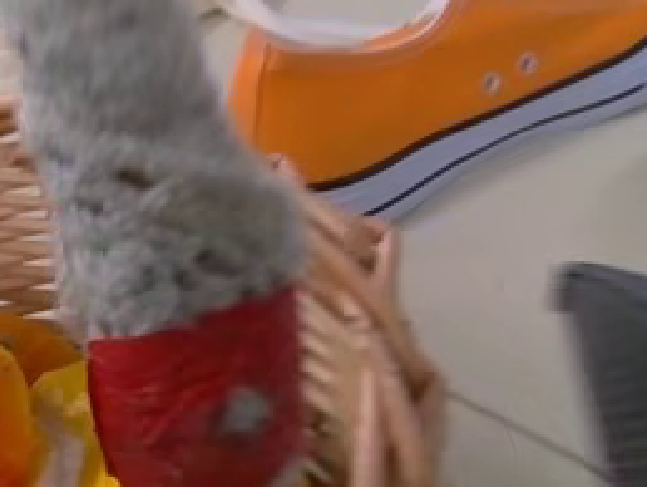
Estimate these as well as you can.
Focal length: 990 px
| depth to the spot at pixel x=229, y=166 | 7.8 cm. |
| depth to the spot at pixel x=302, y=79 | 34.3 cm. |
| depth to the spot at pixel x=252, y=212 | 7.9 cm. |
| depth to the spot at pixel x=367, y=106 | 36.0 cm. |
